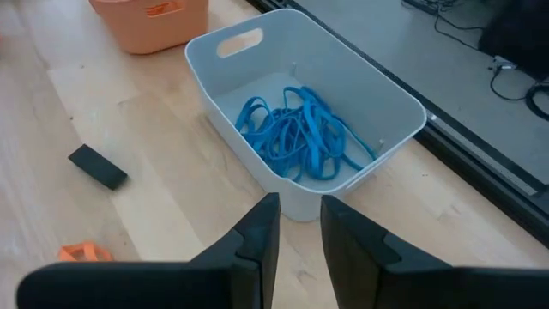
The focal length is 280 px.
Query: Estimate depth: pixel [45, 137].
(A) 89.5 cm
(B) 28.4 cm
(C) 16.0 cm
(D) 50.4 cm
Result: (B)
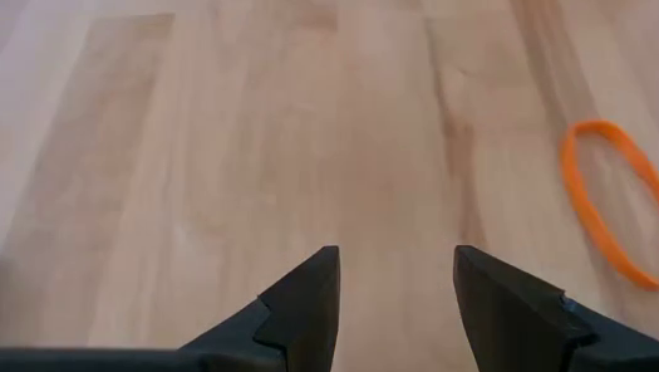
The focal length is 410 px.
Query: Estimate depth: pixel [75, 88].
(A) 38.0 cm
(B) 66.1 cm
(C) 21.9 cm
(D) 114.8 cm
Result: (C)
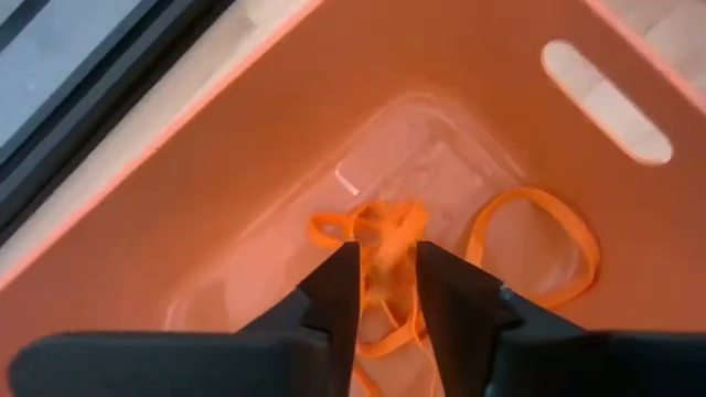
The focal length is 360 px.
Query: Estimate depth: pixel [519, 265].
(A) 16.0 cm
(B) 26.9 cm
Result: (A)
